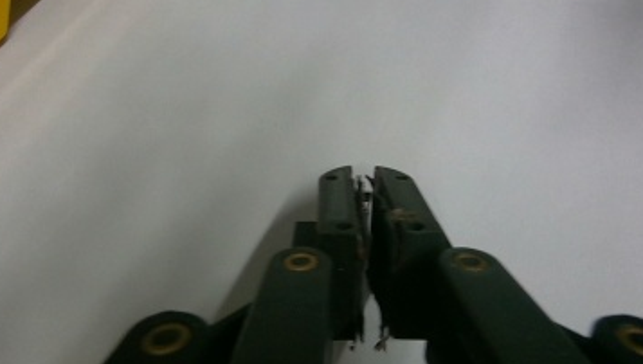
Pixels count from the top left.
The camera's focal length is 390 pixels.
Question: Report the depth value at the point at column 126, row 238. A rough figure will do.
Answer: roughly 4in

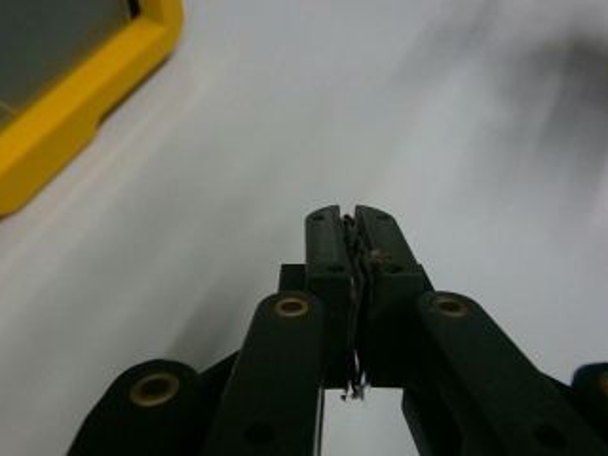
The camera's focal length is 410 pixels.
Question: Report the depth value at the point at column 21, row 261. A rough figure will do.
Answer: roughly 7in

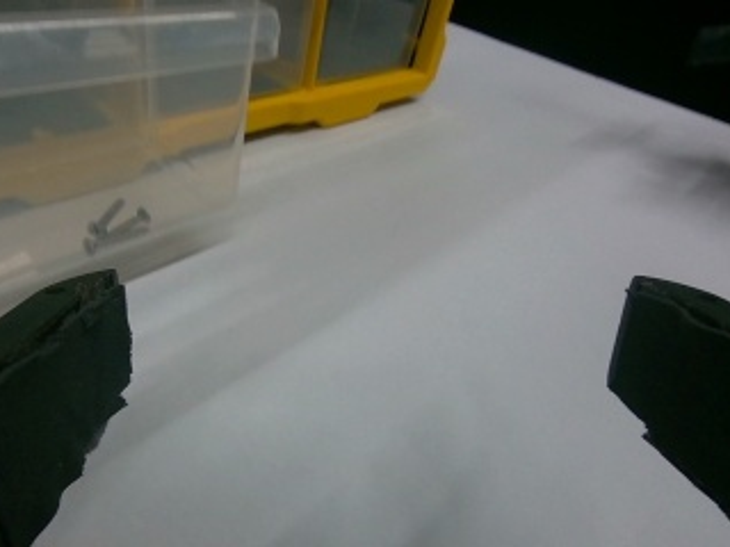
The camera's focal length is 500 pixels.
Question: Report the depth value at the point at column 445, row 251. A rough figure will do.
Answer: roughly 10in

